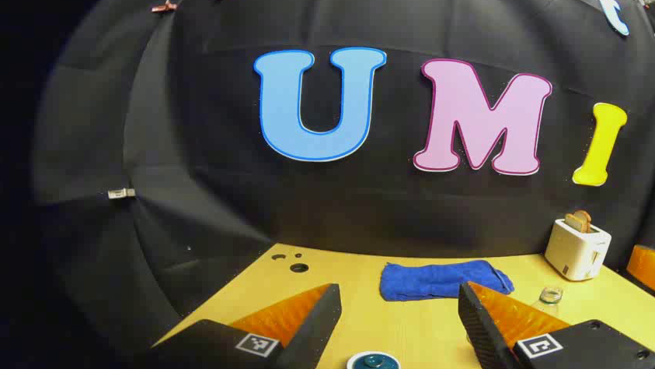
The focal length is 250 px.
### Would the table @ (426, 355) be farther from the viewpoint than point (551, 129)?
no

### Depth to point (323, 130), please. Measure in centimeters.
59.6 centimeters

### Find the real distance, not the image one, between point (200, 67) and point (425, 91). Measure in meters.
0.661 meters

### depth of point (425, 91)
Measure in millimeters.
513 millimeters

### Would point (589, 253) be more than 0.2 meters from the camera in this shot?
yes

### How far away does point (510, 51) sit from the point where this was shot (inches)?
16.4 inches

